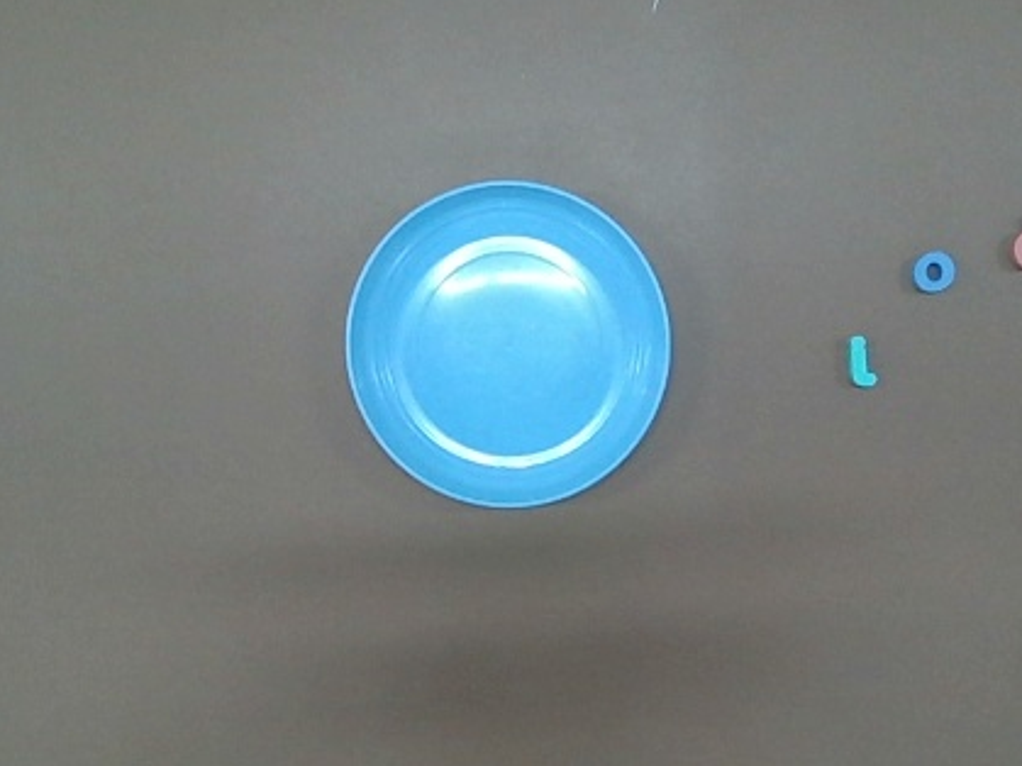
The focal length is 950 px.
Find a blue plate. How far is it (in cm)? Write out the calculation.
Pixel: (508, 313)
Endpoints: (508, 181), (508, 506)
Apparent size = 506 - 181 = 325 px
Physical size ≈ 19.8 cm
Depth = focal length * physical size / apparent size = 950 * 19.8 / 325 = 57.9 cm
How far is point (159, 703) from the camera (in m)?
0.637
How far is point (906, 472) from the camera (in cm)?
60.7
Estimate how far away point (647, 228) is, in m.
0.587
